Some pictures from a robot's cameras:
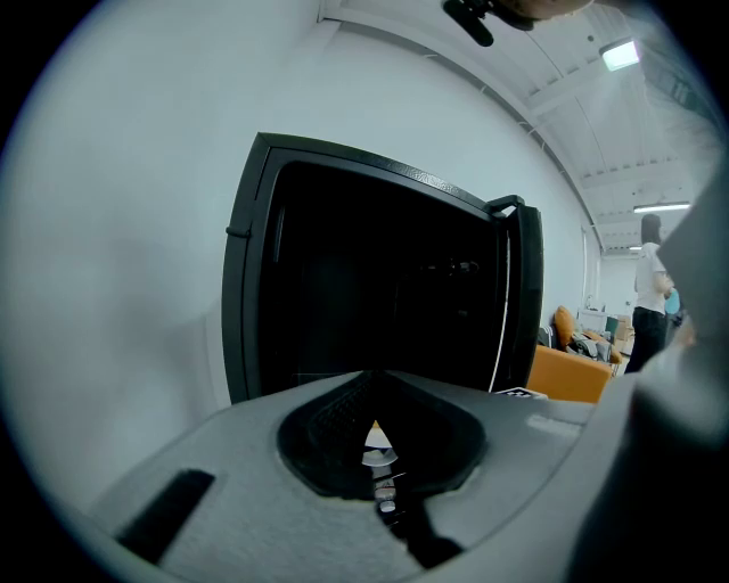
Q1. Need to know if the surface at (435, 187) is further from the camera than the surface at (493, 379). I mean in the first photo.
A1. No.

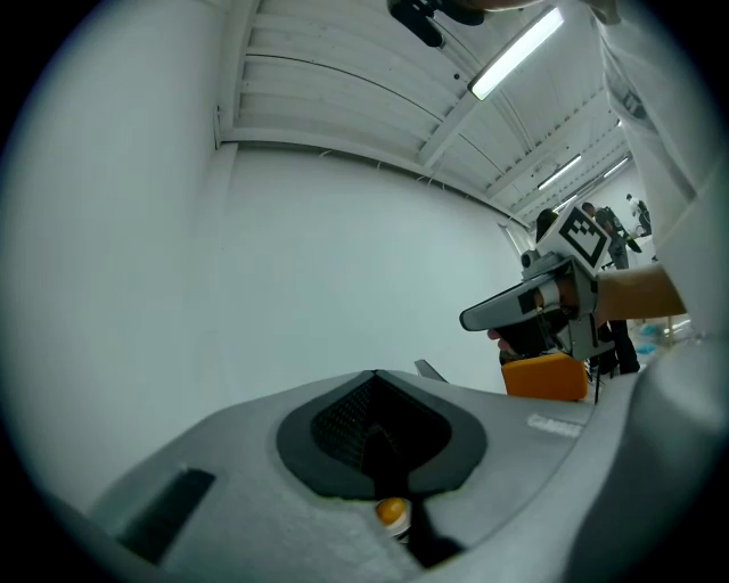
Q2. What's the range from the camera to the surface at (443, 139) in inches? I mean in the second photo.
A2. 50.6 inches.

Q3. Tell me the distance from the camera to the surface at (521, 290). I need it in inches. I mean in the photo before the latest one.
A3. 8.1 inches.

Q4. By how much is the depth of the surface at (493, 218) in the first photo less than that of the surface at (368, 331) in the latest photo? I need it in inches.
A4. 22.7 inches.

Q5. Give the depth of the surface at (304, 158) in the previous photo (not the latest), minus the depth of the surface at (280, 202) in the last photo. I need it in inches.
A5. -29.2 inches.

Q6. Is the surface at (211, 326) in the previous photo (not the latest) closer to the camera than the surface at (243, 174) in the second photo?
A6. Yes.

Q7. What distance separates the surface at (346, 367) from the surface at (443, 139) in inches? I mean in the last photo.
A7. 82.0 inches.

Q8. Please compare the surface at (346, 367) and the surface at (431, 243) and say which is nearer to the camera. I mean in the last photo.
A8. The surface at (346, 367).

